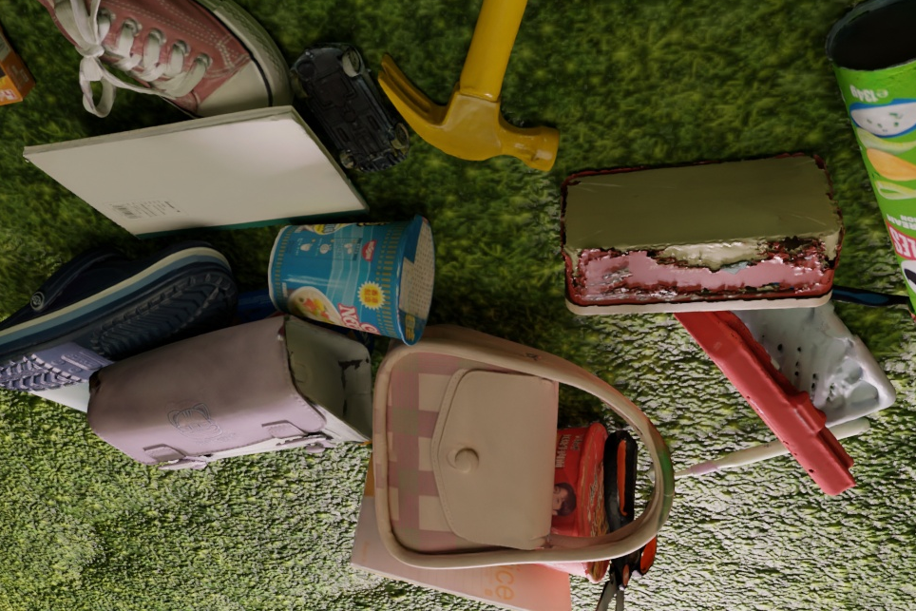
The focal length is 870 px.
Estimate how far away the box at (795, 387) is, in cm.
65.8
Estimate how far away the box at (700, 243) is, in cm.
57.6
